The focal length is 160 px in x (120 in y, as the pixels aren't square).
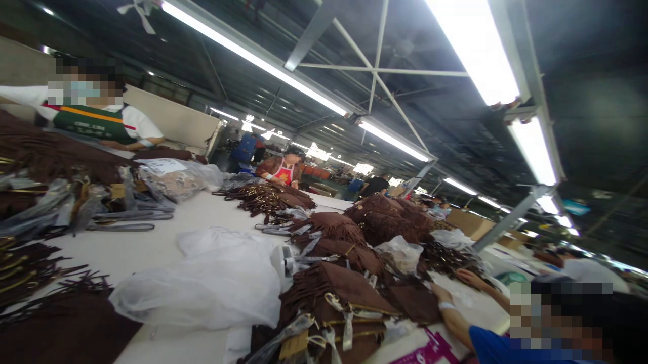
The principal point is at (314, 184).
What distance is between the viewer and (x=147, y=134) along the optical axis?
4.206 feet

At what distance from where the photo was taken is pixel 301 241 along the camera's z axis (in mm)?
799

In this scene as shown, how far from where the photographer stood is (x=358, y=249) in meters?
0.811

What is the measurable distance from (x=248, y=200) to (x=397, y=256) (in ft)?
3.517

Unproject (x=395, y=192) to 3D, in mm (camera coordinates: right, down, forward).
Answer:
(1170, 151, 2289)

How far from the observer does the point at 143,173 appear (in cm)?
73.4

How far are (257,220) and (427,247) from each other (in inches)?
56.94

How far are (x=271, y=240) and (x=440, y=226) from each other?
2030mm

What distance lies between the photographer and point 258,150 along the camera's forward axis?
23.105ft

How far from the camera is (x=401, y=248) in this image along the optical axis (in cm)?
94.2

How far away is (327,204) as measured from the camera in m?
1.826

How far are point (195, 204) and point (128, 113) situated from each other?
111.0 centimetres

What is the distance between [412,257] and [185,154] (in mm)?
1769

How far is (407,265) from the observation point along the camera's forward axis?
925 mm

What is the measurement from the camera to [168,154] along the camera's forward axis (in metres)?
1.149

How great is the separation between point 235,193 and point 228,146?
26.958ft

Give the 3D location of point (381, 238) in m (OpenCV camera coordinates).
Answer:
(0.490, 0.533, 1.168)

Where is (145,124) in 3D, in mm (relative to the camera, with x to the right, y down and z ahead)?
(-1324, -616, 1234)
